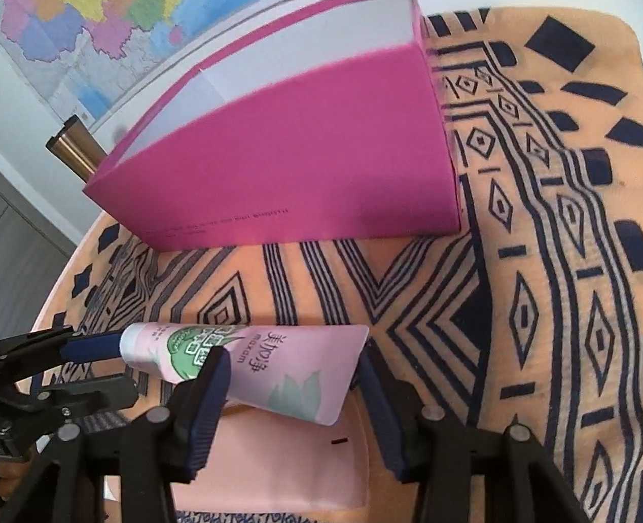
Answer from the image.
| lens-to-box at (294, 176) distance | 154 mm |
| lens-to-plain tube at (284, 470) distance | 107 mm |
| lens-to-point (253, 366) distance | 124 mm |
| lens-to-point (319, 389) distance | 112 mm |
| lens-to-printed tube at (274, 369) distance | 121 mm |
